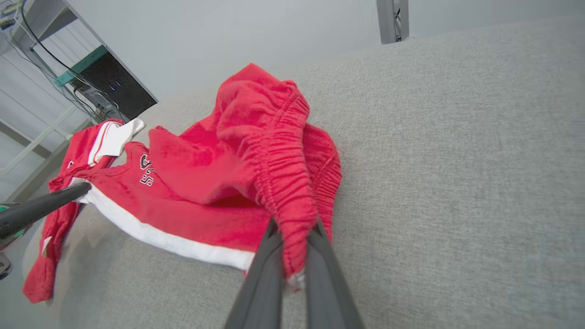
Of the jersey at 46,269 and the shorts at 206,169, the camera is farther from the jersey.
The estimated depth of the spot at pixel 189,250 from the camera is 157 millimeters.
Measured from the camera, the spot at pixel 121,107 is 1428 millimeters away.
